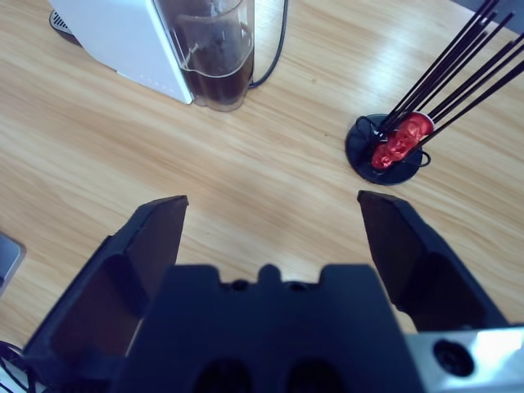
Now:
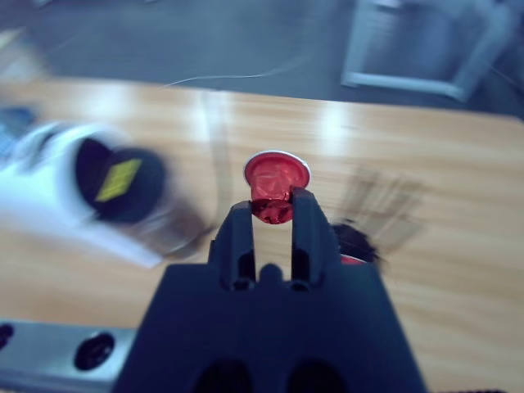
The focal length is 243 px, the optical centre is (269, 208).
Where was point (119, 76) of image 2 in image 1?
out of view
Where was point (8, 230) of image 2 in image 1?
[31, 38]
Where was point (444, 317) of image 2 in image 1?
[463, 228]
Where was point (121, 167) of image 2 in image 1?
out of view
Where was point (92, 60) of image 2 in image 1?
out of view
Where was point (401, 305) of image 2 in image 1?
[424, 207]
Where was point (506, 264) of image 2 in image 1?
out of view
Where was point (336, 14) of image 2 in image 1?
out of view
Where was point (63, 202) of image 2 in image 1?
out of view
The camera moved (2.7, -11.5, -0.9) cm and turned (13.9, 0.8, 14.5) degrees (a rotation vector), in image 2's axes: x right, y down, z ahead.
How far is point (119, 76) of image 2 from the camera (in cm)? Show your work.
Match in image 1: out of view, so can't triangulate
Depth by eye ≈ 175.3 cm
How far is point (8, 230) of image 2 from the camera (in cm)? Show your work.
Match in image 1: (31, 38)
Lens distortion: too large to triangulate
Depth by eye ≈ 41.7 cm
